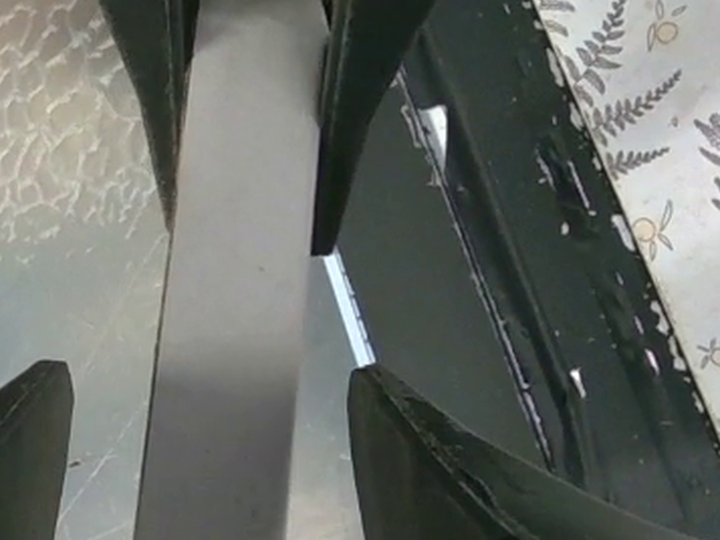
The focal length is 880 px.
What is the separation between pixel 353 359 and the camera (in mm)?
408

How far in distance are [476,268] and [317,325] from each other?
0.083 meters

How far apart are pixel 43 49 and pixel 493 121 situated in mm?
302

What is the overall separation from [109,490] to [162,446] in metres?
0.378

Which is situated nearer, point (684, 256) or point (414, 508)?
point (414, 508)

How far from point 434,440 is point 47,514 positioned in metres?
0.059

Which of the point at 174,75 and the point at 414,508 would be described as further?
the point at 174,75

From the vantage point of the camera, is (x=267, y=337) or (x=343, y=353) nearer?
(x=267, y=337)

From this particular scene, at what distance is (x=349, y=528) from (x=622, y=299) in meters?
0.160

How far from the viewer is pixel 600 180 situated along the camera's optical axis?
0.356 m

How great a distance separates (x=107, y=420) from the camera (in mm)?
490

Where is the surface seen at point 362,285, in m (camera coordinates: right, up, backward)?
(-0.001, -0.007, -0.406)

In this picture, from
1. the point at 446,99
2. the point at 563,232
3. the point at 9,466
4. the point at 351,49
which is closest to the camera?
the point at 9,466

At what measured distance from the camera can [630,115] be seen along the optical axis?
35.0cm

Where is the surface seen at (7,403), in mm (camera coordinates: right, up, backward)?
(-46, -18, -109)

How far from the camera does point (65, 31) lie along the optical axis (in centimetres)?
51.3

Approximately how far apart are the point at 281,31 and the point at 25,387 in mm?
79

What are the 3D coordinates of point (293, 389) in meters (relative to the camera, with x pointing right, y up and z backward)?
(-0.012, -0.020, -0.147)

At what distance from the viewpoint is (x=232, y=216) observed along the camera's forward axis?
5.86 inches

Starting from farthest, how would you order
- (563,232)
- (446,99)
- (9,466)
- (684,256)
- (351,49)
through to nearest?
(446,99) > (563,232) > (684,256) > (351,49) > (9,466)

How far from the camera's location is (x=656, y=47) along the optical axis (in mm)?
345

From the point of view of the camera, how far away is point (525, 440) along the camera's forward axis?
36.7cm

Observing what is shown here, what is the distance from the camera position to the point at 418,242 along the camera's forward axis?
0.391 m
